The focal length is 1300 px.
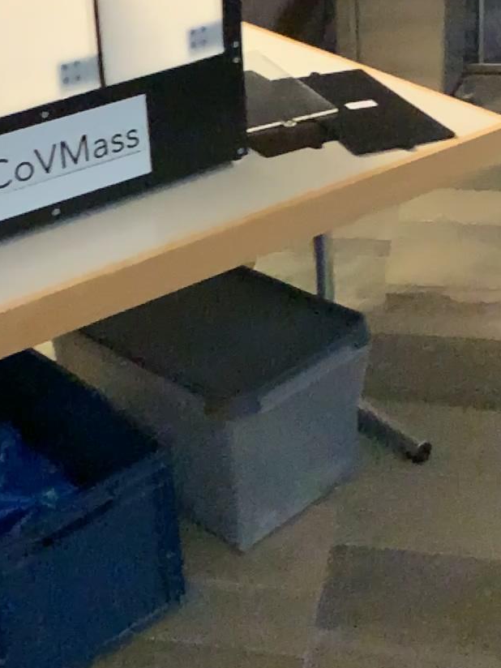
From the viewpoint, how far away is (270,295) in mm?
2558

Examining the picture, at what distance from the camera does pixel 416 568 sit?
235cm

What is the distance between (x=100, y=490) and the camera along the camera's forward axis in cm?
213

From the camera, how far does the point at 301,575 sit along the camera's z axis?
7.72 feet

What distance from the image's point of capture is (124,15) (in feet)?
6.07

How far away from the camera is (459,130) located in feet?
6.99

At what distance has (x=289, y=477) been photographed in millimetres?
2461

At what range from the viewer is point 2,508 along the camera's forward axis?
2083 mm

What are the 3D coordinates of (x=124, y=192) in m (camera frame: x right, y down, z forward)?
(-0.19, -0.22, 1.98)

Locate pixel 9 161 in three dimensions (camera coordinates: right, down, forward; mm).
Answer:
(-345, -244, 1828)

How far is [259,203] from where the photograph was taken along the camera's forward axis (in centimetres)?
196

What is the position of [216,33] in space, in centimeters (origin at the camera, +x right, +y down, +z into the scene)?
(-5, -46, 196)
